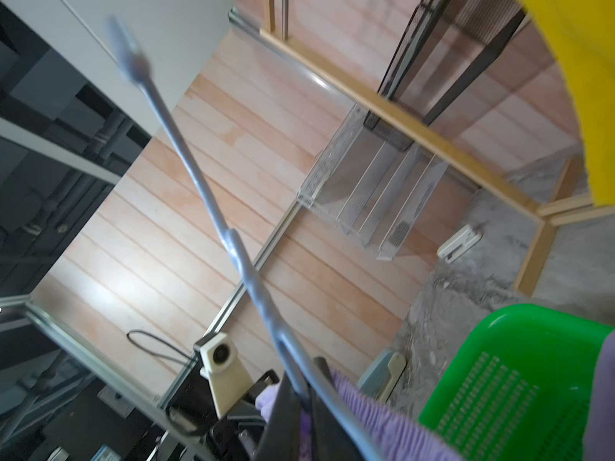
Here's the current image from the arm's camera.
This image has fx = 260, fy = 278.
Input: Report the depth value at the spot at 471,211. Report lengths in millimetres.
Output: Roughly 720 mm from the viewpoint.
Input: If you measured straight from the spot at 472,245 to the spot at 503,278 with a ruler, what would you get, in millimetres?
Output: Around 156 mm.
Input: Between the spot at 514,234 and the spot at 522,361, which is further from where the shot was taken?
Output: Farther: the spot at 514,234
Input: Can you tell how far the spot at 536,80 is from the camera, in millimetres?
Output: The depth is 496 mm.
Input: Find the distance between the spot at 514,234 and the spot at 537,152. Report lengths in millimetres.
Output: ~246 mm
